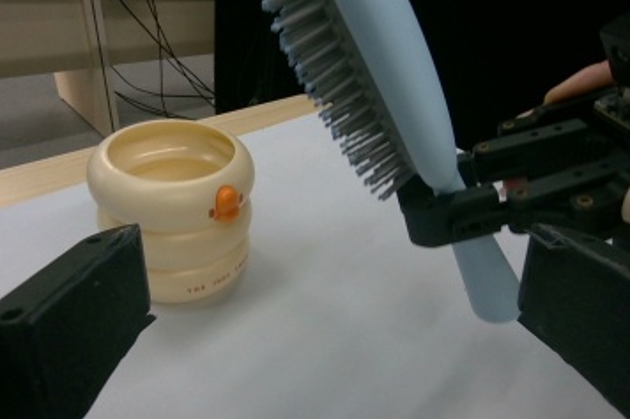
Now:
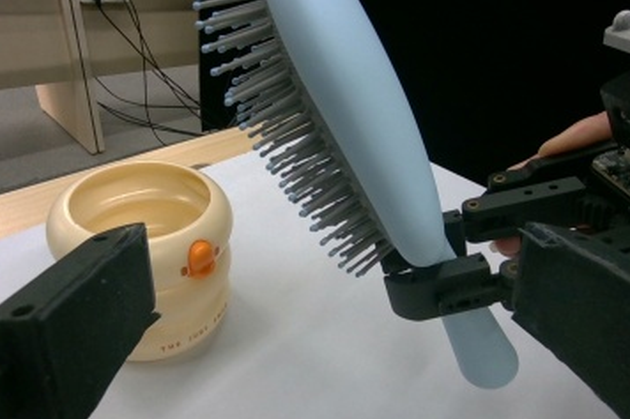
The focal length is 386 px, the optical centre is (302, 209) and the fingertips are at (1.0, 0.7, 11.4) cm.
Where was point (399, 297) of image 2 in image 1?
[416, 223]
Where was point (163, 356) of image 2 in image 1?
[189, 299]
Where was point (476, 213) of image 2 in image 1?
[487, 153]
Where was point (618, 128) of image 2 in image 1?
[616, 67]
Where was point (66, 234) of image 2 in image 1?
[105, 179]
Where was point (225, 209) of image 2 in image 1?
[248, 162]
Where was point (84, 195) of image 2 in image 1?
[120, 148]
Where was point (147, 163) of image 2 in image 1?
[177, 122]
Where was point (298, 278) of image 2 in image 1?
[314, 238]
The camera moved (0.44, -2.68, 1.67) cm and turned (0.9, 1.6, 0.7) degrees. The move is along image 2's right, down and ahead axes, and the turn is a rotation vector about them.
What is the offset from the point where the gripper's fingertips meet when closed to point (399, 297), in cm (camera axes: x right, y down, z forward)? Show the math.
Match in image 1: (416, 223)
Lens distortion: small
With the camera's turn undone = (416, 223) rotated by (-0.9, -1.6, -0.7) degrees = (405, 228)
Shift in y = 228 - 297 = -69 px
Pixels from centre = 228 - 209 = 19 px
Depth = (focal length · move down - pixels from centre · move ahead) / shift = (386 · (-2.68) - 19 · 1.67) / (-69) = (-1034.48 - 31.73) / (-69) = -1066.21 / (-69) = 15.5 cm
Right of the camera = (x - centre x) · depth / focal length = (399 - 302) · 15.5 / 386 = 3.9 cm
Down from the camera = (y - centre y) · depth / focal length = (297 - 209) · 15.5 / 386 = 3.5 cm
From the fingertips = (right, down, depth) - fingertips = (3.9, 3.5, 15.5) - (1.0, 0.7, 11.4) = (2.9, 2.8, 4.1) cm
Between the fingers? no
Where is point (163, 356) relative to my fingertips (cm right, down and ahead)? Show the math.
Match in image 1: (189, 299)
Lens distortion: small
With the camera's turn undone = (189, 299) rotated by (-0.9, -1.6, -0.7) degrees = (178, 308)
Shift in y = 308 - 356 = -48 px
Pixels from centre = 308 - 209 = 99 px
Depth = (focal length · move down - pixels from centre · move ahead) / shift = (386 · (-2.68) - 99 · 1.67) / (-48) = (-1034.48 - 165.33) / (-48) = -1199.81 / (-48) = 25.0 cm
Right of the camera = (x - centre x) · depth / focal length = (163 - 302) · 25.0 / 386 = -9.0 cm
Down from the camera = (y - centre y) · depth / focal length = (356 - 209) · 25.0 / 386 = 9.5 cm
From the fingertips = (right, down, depth) - fingertips = (-9.0, 9.5, 25.0) - (1.0, 0.7, 11.4) = (-10.0, 8.8, 13.6) cm
Between the fingers? no
